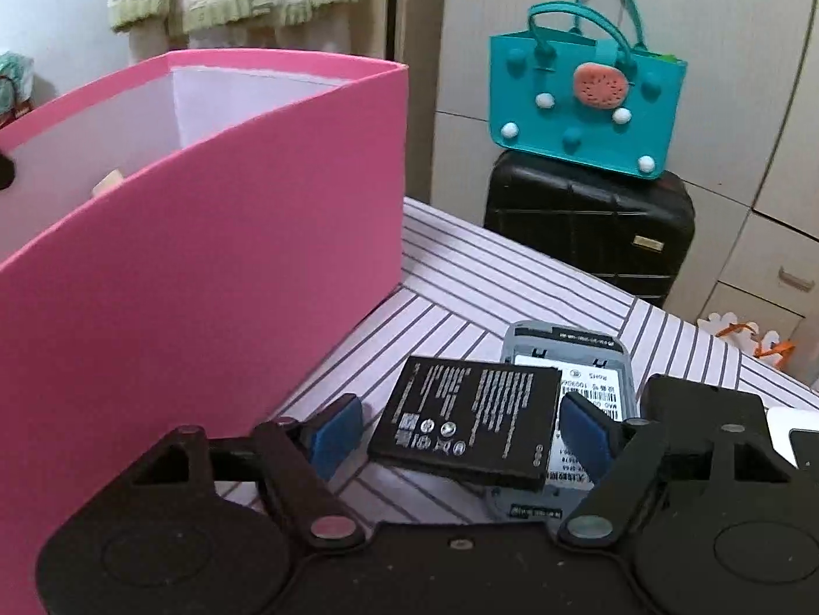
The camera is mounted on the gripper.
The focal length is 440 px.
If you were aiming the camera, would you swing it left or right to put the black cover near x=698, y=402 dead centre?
right

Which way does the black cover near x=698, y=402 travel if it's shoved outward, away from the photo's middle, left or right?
right

